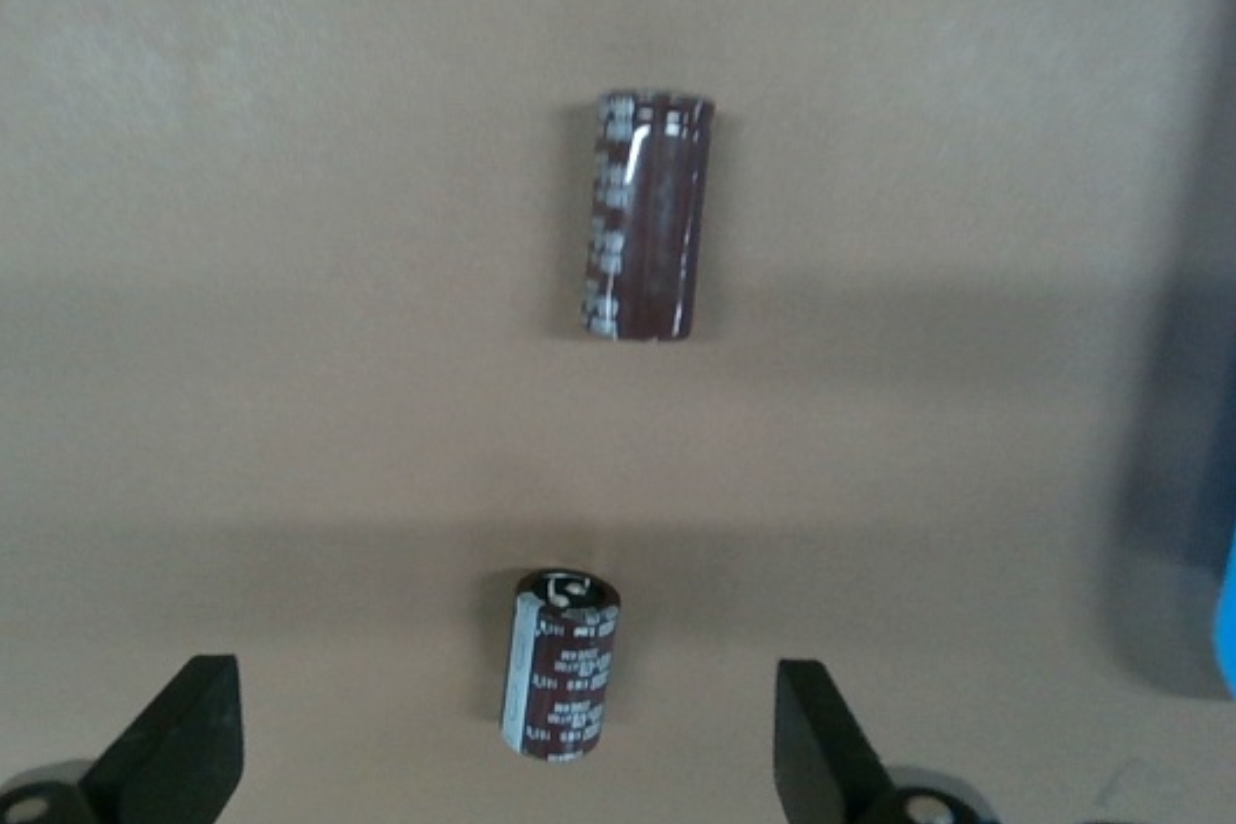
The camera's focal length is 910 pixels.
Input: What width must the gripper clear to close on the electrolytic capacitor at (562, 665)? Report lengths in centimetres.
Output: 2.9 centimetres
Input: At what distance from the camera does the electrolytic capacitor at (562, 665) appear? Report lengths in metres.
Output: 0.248 metres
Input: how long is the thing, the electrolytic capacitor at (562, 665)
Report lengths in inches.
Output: 2.1 inches
